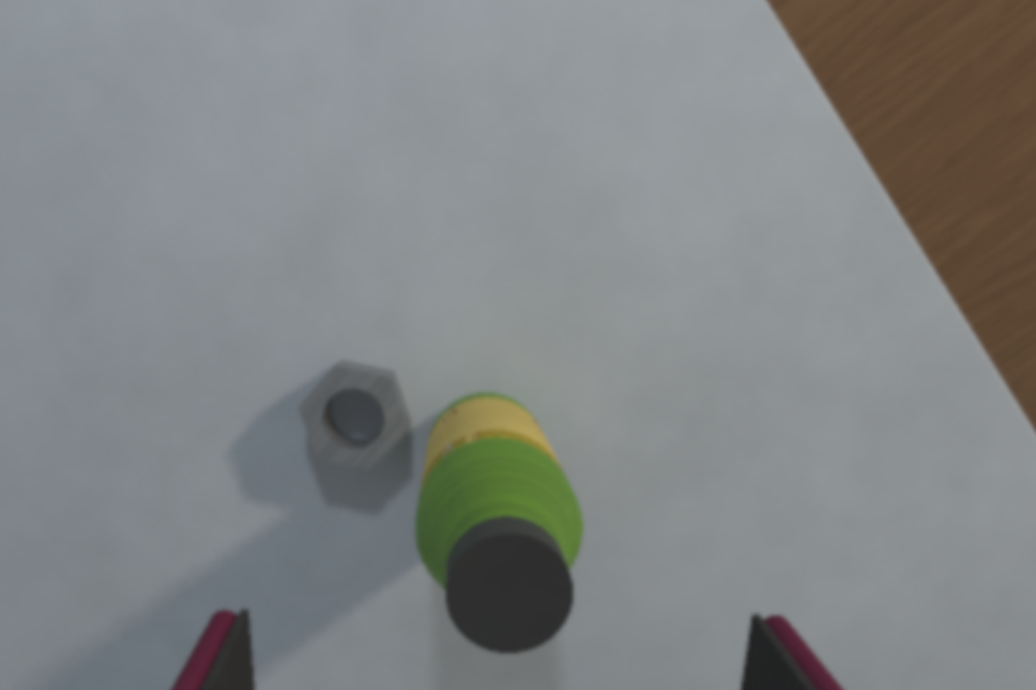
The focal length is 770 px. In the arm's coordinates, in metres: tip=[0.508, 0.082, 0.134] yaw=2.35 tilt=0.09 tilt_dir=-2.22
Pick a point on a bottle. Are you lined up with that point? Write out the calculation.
Bottle: at (497, 497)
Spot straight below the gripper: (488, 561)
Gap right in the image ~ 0.003 m
Gap up in the image ~ 0.008 m
Image right, in the arm's axes = (cos(yaw), sin(yaw)) = (cos(2.35), sin(2.35)) = (-0.703, 0.711)
Image up, in the arm's axes = (-sin(yaw), cos(yaw)) = (-0.711, -0.703)
Move = gap right * image right + gap up * image up = 0.003 * (-0.703, 0.711) + 0.008 * (-0.711, -0.703) = (-0.008, -0.003) m
Target = tip + move = (0.508, 0.082) + (-0.008, -0.003) = (0.500, 0.079) m
Length of the move = sqrt((-0.008)**2 + (-0.003)**2) = 0.009 m
Lined up (within 0.02 m)? 0.009 < 0.02, so yes
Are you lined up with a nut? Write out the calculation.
Nut: at (340, 441)
Spot straight below the gripper: (488, 561)
Gap right in the image ~ -0.054 m
Gap up in the image ~ -0.002 m
Image right, in the arm's axes = (cos(yaw), sin(yaw)) = (cos(2.35), sin(2.35)) = (-0.703, 0.711)
Image up, in the arm's axes = (-sin(yaw), cos(yaw)) = (-0.711, -0.703)
Move = gap right * image right + gap up * image up = -0.054 * (-0.703, 0.711) + (-0.002) * (-0.711, -0.703) = (0.039, -0.037) m
Target = tip + move = (0.508, 0.082) + (0.039, -0.037) = (0.547, 0.045) m
Length of the move = sqrt(0.039**2 + (-0.037)**2) = 0.054 m
Lined up (within 0.02 m)? 0.054 >= 0.02, so no
